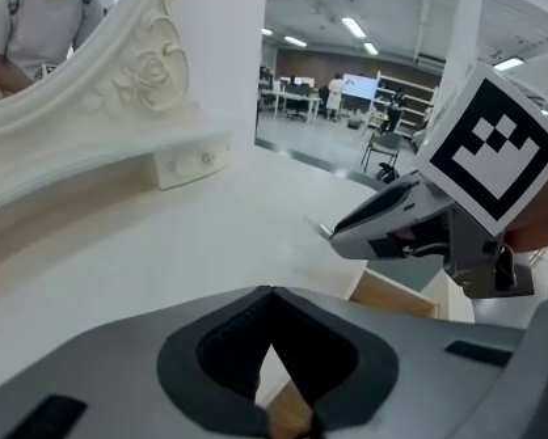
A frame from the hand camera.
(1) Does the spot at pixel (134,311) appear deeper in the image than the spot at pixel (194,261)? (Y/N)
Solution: N
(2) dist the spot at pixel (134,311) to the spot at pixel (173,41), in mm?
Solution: 435
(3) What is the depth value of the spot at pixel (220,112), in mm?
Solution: 484
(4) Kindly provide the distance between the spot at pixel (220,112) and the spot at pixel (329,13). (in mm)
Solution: 4230
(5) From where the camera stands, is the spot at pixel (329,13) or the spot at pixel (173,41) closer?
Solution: spot at pixel (173,41)
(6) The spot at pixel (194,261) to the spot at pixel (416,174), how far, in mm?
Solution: 247
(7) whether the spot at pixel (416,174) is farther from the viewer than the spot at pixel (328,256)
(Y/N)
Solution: N
